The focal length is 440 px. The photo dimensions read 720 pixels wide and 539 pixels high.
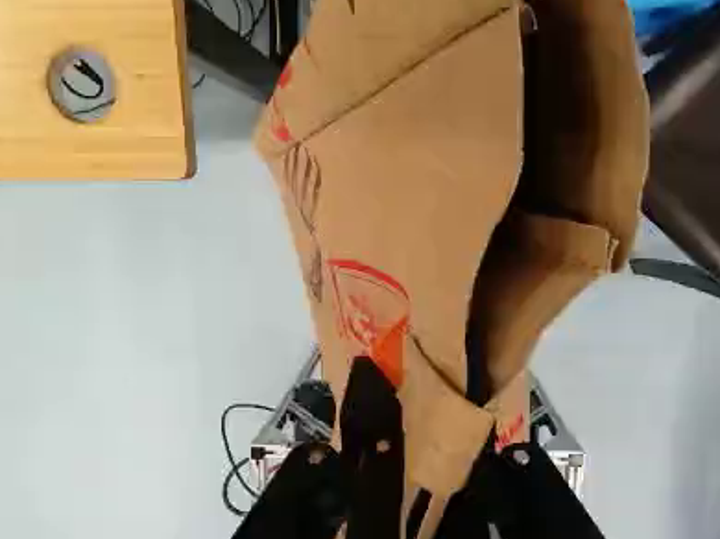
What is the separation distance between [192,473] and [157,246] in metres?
0.71

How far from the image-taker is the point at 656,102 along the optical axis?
0.68 m

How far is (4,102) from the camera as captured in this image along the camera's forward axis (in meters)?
0.53

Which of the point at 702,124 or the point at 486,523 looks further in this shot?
the point at 702,124

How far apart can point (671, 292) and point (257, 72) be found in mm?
1191

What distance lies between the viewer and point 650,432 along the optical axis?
4.024 feet

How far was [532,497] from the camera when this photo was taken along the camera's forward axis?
0.354 ft

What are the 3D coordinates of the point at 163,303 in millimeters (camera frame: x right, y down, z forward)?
(-552, 97, 1333)

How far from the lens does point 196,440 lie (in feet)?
4.62

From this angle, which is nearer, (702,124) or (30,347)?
(702,124)

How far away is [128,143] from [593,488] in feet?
4.87

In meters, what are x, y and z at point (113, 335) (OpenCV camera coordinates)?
(-0.704, 0.189, 1.370)

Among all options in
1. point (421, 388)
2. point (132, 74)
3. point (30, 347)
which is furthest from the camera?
point (30, 347)

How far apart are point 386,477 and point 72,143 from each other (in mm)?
561

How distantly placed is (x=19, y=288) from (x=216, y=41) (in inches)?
41.94

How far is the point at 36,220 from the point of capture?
1.33 m

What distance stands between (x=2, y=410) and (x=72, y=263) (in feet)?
1.78

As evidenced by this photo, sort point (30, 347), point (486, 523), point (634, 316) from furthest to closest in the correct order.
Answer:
point (30, 347) → point (634, 316) → point (486, 523)

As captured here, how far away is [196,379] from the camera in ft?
4.49

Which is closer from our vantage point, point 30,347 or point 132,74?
point 132,74

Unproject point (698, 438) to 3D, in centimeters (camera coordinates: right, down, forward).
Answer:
(102.6, 51.5, 121.1)

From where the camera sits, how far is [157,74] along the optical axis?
509mm

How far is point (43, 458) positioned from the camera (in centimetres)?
148.5
